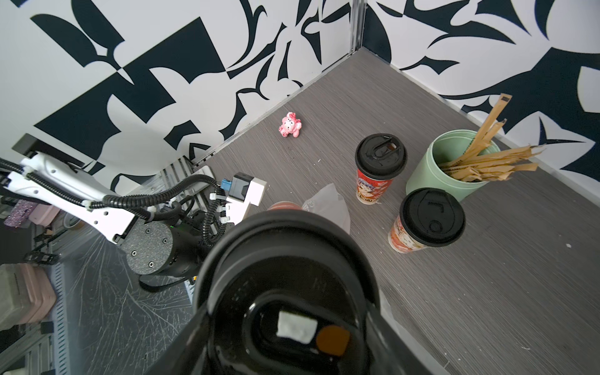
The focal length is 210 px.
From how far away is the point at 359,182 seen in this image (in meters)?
0.448

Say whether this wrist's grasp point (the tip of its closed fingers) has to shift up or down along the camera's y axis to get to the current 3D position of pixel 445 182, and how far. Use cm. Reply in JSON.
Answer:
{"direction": "up", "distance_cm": 6.1}

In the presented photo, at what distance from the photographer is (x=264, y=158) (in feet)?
2.125

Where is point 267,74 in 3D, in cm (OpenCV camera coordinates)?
(-6.8, -34.8, 68.7)

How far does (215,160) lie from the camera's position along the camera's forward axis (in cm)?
68.7

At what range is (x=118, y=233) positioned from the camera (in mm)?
278

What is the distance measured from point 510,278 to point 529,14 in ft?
1.545

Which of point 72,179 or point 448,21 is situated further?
point 448,21

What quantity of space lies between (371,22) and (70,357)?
48.77 inches

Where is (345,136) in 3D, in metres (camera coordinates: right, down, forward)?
(0.165, -0.144, 0.615)

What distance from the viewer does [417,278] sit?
44.5cm

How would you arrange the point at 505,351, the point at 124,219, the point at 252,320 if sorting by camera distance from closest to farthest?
the point at 252,320
the point at 124,219
the point at 505,351

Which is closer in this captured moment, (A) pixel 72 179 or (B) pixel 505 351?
(A) pixel 72 179

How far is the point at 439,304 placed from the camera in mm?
420

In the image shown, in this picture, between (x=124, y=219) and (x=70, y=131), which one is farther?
(x=70, y=131)

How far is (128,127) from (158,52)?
203mm

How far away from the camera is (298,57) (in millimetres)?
706

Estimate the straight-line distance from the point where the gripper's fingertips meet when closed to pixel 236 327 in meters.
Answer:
0.027

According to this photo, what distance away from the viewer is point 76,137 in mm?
511

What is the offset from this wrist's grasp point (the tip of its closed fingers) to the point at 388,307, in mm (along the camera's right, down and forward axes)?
(207, 179, 340)

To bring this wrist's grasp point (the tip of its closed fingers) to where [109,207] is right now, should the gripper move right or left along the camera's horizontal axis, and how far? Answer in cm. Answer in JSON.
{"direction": "left", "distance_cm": 23.8}

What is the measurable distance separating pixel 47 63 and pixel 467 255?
2.990ft

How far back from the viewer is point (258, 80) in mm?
683

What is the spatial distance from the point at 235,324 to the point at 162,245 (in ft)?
0.739

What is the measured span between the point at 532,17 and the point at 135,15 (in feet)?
2.531

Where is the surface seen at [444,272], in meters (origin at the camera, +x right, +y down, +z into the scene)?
(0.326, 0.163, 0.438)

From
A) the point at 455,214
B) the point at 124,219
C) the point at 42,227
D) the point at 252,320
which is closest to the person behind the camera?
the point at 252,320
